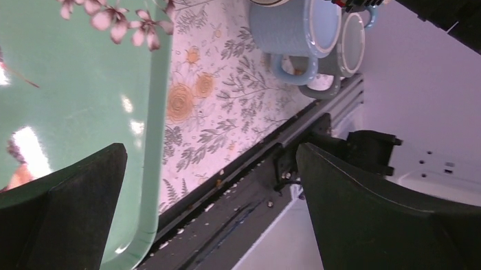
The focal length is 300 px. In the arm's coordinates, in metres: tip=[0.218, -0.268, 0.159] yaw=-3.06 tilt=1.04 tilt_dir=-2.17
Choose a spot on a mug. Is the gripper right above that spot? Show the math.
Mug: at (295, 29)
Spot straight below the gripper: (89, 114)
Offset right in the image ≈ 0.214 m
Offset up in the image ≈ 0.083 m
Image right, in the arm's axes = (cos(yaw), sin(yaw)) = (cos(-3.06), sin(-3.06)) = (-0.997, -0.082)
Image up, in the arm's axes = (-sin(yaw), cos(yaw)) = (0.082, -0.997)
Move = offset right * image right + offset up * image up = 0.214 * (-0.997, -0.082) + 0.083 * (0.082, -0.997) = (-0.207, -0.100) m
Goal = tip + move = (0.218, -0.268) + (-0.207, -0.100) = (0.011, -0.368) m
Length of the move = sqrt((-0.207)^2 + (-0.100)^2) = 0.230 m
Lined up (within 0.02 m)? 0.230 >= 0.02, so no
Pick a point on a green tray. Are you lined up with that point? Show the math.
Green tray: at (36, 3)
Spot straight below the gripper: (89, 114)
Offset right in the image ≈ -0.033 m
Offset up in the image ≈ 0.083 m
Image right, in the arm's axes = (cos(yaw), sin(yaw)) = (cos(-3.06), sin(-3.06)) = (-0.997, -0.082)
Image up, in the arm's axes = (-sin(yaw), cos(yaw)) = (0.082, -0.997)
Move = offset right * image right + offset up * image up = -0.033 * (-0.997, -0.082) + 0.083 * (0.082, -0.997) = (0.040, -0.080) m
Goal = tip + move = (0.218, -0.268) + (0.040, -0.080) = (0.258, -0.348) m
Length of the move = sqrt(0.040^2 + (-0.080)^2) = 0.089 m
Lined up (within 0.02 m)? 0.089 >= 0.02, so no
